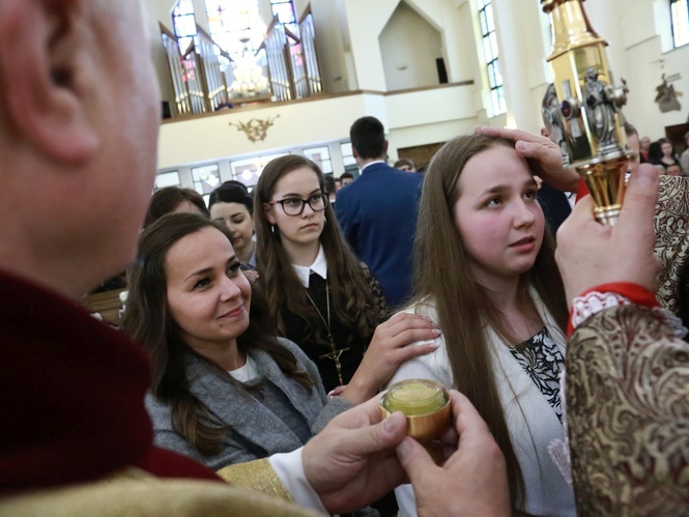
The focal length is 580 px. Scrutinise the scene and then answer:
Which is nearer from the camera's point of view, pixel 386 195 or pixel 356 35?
pixel 386 195

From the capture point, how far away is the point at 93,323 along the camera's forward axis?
19.3 inches

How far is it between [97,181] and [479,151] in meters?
1.47

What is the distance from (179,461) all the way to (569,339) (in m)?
0.57

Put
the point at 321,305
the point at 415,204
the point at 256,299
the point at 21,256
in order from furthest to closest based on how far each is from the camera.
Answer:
the point at 415,204
the point at 321,305
the point at 256,299
the point at 21,256

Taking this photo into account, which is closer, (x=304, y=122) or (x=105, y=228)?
(x=105, y=228)

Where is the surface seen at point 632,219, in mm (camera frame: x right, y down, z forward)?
(435, -59, 884)

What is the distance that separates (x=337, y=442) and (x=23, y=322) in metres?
0.77

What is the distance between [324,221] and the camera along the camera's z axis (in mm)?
3000

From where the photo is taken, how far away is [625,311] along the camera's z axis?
817 mm

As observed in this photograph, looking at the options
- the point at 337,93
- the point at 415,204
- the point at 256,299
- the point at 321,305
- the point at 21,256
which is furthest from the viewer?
the point at 337,93

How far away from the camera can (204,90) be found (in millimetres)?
17161

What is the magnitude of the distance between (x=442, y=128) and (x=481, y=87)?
150cm

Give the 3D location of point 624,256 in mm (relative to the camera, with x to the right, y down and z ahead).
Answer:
(416, -3, 872)

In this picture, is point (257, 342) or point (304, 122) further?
point (304, 122)

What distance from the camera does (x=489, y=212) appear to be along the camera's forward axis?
68.9 inches

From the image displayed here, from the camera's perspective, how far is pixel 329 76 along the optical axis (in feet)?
60.7

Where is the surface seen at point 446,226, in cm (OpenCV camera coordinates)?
(32, -10, 182)

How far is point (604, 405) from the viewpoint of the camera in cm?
75

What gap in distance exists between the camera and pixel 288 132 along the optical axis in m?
15.2

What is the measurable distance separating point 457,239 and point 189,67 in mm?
16889

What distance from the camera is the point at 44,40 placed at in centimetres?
46

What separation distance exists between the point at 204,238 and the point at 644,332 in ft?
4.82
